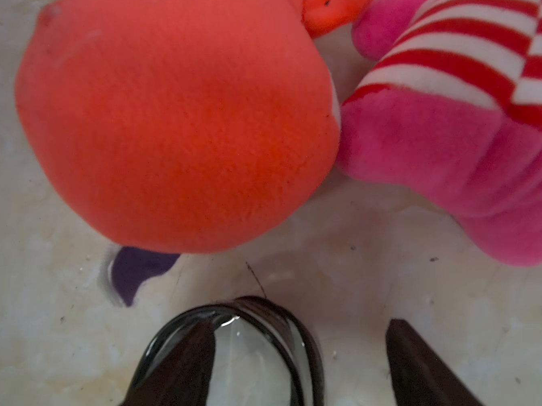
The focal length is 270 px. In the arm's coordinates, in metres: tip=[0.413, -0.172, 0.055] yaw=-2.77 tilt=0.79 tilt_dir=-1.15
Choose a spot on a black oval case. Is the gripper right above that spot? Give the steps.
Black oval case: pixel (264, 361)
Going straight down, the gripper lands at: (303, 318)
Error right in the image ≈ -0.019 m
Error up in the image ≈ -0.019 m
Image right, in the arm's axes = (cos(yaw), sin(yaw)) = (cos(-2.77), sin(-2.77)) = (-0.932, -0.363)
Image up, in the arm's axes = (-sin(yaw), cos(yaw)) = (0.363, -0.932)
Move = error right × image right + error up × image up = -0.019 × (-0.932, -0.363) + (-0.019) × (0.363, -0.932) = (0.011, 0.025) m
Target = tip + move = (0.413, -0.172) + (0.011, 0.025) = (0.424, -0.147) m
Length of the move = √(0.011² + 0.025²) = 0.027 m
Lined up (within 0.02 m)? 0.027 ≥ 0.02, so no
